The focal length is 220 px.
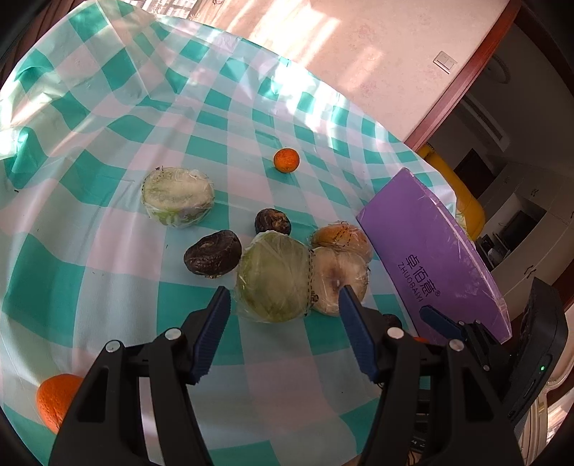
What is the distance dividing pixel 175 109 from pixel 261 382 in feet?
1.277

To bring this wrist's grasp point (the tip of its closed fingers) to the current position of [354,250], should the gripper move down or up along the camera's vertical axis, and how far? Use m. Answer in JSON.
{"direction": "up", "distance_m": 0.021}

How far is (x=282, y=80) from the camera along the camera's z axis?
0.468m

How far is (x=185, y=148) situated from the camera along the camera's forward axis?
238 mm

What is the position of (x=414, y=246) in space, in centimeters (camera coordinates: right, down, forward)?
(17.3, 1.5, 26.1)

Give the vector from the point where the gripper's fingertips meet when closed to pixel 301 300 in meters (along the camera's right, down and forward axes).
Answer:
(0.011, 0.010, 0.018)

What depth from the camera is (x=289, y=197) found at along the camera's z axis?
0.286 m

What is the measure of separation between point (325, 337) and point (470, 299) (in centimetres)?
18.9

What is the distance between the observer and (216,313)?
0.088 m

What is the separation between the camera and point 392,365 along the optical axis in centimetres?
6.1

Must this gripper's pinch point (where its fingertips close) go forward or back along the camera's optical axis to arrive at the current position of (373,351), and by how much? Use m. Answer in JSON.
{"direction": "back", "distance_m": 0.062}

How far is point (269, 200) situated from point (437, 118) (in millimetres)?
866

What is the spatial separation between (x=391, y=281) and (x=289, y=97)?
495 millimetres

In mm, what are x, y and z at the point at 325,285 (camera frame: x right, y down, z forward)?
(33, 42, 180)

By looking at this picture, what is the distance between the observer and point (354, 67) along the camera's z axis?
741 millimetres

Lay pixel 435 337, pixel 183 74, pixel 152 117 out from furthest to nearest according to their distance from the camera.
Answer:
pixel 183 74 > pixel 152 117 > pixel 435 337

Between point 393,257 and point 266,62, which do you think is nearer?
point 393,257

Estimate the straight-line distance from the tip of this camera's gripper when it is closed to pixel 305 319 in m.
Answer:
0.058

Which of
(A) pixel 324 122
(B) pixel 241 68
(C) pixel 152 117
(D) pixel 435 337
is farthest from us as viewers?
(A) pixel 324 122

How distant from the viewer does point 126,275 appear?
117 mm

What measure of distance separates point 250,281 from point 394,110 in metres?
0.956

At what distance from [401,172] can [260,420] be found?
34.2 centimetres

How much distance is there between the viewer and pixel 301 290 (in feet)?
0.493

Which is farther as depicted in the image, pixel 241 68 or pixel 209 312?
pixel 241 68

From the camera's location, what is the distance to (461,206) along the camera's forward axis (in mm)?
1180

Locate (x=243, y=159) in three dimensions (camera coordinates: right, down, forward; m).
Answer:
(-0.059, -0.106, 0.292)
